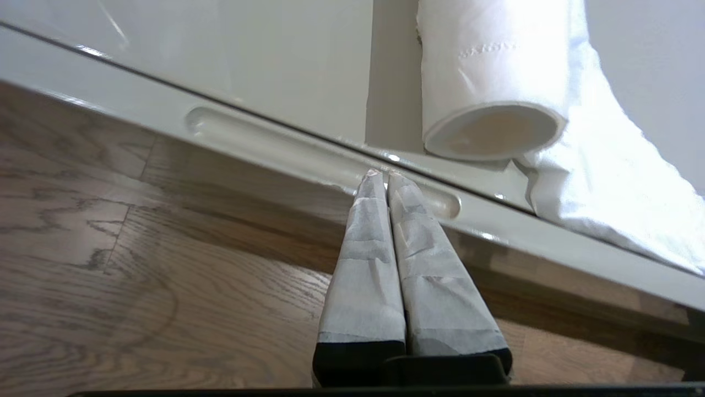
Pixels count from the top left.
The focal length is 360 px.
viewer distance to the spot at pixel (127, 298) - 0.64 metres
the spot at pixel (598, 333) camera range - 0.92 metres
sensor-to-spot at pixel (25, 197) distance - 0.62 metres
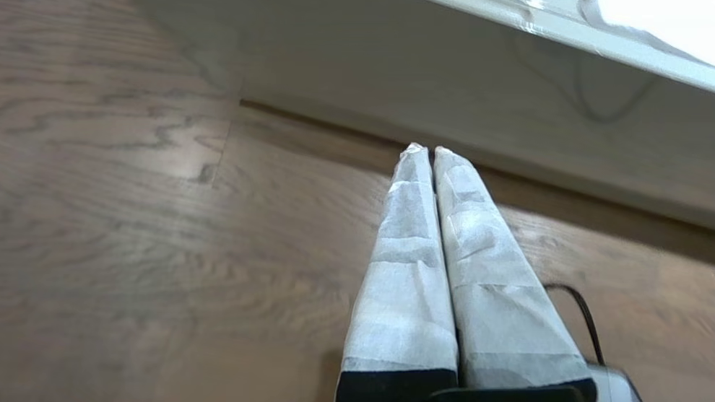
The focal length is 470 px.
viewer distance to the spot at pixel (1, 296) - 0.84 metres
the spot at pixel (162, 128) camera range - 0.87 metres
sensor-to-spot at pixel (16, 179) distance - 0.85 metres
